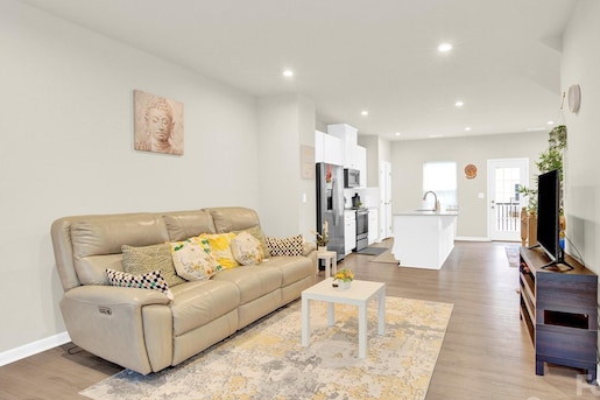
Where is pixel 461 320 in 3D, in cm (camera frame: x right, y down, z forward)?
(156, 115, 326)

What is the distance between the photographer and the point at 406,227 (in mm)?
5593

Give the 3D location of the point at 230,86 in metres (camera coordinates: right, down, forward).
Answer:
(-0.93, -1.53, 4.78)

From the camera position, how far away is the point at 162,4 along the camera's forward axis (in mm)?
2742

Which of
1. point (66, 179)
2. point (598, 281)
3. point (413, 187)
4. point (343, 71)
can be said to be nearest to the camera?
point (598, 281)

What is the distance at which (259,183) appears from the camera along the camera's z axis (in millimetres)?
5291

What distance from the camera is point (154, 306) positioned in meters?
2.36

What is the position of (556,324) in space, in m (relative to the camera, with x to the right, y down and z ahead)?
(1.68, 0.82, 2.18)

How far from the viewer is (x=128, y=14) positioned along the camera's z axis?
2.93 meters

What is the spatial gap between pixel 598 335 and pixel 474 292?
2063 millimetres

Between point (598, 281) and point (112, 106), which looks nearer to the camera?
point (598, 281)

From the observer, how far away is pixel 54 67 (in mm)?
3006

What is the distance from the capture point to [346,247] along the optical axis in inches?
258

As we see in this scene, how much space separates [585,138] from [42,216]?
4.14 metres

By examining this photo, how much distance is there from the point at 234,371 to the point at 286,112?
11.9 ft

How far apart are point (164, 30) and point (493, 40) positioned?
308cm

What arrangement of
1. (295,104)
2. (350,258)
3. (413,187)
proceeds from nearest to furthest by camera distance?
(295,104)
(350,258)
(413,187)

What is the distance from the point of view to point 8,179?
2.74m

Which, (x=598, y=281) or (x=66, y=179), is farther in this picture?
(x=66, y=179)

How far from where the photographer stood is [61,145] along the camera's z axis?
3046 millimetres

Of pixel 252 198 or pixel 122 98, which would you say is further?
pixel 252 198

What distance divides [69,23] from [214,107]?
1.72 meters

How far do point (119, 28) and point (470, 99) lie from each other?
477 cm
